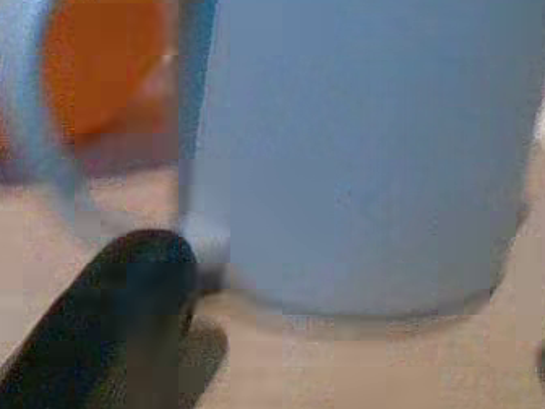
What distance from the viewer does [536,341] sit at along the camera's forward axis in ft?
0.406

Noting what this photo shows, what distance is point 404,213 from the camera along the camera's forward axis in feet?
0.366

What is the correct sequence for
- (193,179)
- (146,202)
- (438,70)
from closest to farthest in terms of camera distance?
(438,70) → (193,179) → (146,202)

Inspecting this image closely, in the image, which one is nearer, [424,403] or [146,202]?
[424,403]

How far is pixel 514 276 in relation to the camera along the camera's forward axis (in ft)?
0.483

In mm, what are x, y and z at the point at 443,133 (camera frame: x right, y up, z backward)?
(28, 12, -106)

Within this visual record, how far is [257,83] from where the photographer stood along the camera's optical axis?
0.108 meters

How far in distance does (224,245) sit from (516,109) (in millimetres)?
58

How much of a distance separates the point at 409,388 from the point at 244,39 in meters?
0.065

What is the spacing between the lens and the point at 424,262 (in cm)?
11.8

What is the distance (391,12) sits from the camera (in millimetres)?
97

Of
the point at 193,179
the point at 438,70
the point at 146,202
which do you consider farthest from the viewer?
the point at 146,202

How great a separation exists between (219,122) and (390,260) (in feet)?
0.127

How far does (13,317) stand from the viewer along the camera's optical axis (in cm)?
13.0

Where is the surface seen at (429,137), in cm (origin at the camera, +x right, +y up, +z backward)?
(2.6, 1.1, -10.6)

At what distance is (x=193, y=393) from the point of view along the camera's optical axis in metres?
0.110

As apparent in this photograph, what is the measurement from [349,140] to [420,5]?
2.3 centimetres

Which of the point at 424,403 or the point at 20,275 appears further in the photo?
the point at 20,275

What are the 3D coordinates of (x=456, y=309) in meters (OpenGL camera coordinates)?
(0.038, -0.021, -0.130)

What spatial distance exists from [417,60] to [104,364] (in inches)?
2.51

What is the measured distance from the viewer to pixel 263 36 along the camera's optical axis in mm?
104

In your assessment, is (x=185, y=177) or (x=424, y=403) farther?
(x=185, y=177)
